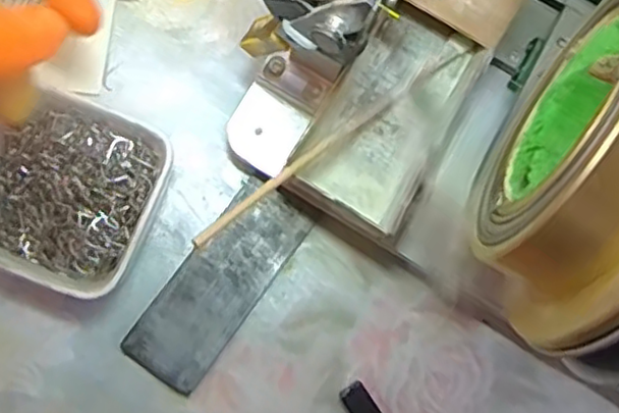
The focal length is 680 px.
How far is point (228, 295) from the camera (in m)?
0.314
